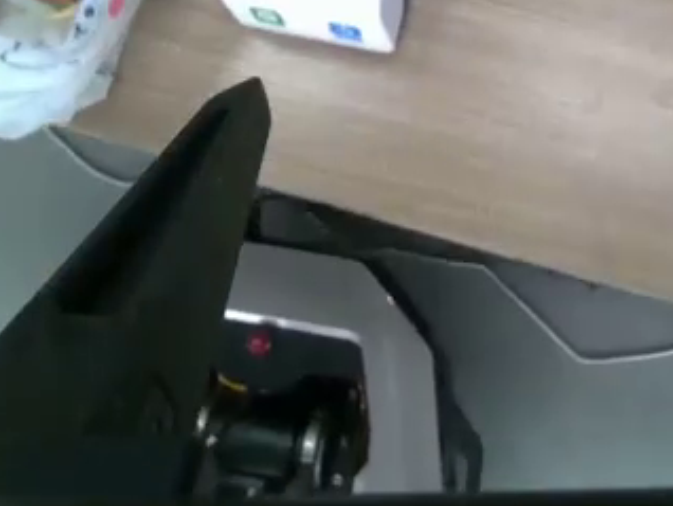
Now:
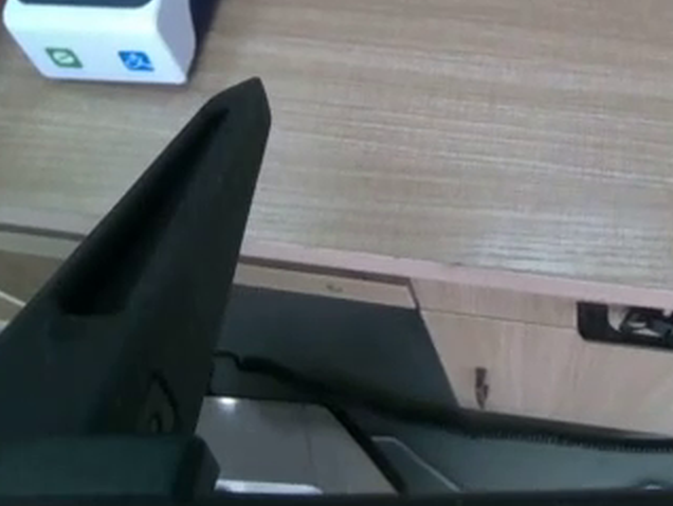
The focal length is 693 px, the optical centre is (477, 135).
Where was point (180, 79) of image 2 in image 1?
[389, 48]
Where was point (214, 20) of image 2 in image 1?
out of view
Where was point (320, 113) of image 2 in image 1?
[532, 101]
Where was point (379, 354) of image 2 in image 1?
hidden
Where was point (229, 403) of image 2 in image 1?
hidden
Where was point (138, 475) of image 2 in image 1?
on the gripper
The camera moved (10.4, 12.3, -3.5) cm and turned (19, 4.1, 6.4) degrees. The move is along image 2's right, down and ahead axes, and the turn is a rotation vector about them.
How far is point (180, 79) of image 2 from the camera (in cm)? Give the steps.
In image 1: (389, 48)
Lens distortion: small
With the camera's turn undone = (389, 48) rotated by (-19, -4.1, -6.4) degrees = (340, 294)
Parallax in y = 294 - 79 = 215 px
Pixels from centre = 294 - 135 = 159 px
Depth = (focal length · move down - pixels from centre · move ahead) / parallax = (693 · 12.3 - 159 · (-3.5)) / 215 = (8523.9 - (-556.5)) / 215 = 9080.4 / 215 = 42.2 cm
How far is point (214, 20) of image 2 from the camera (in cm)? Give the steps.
In image 1: out of view, so can't triangulate
Estimated depth ≈ 45.5 cm
